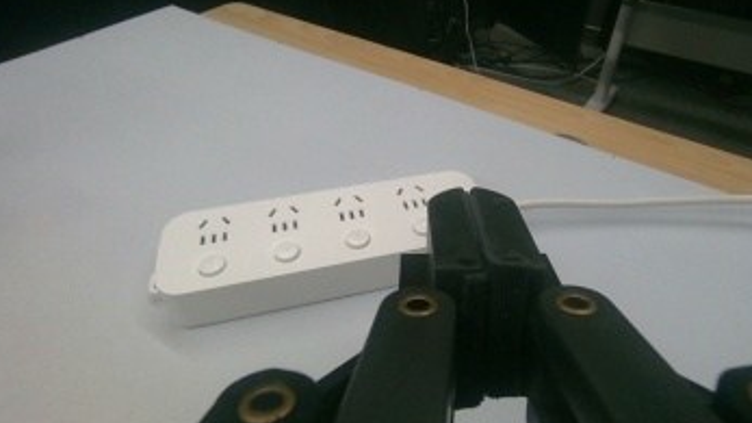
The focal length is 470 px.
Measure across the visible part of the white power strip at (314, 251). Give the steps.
True size ≈ 7.3 cm
Edges: (303, 193), (324, 300)
Size in pixels = sqrt((324 - 303)^2 + (300 - 193)^2) = 109 px
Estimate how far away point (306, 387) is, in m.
0.06
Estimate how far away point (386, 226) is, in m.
0.30
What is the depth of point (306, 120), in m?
0.44
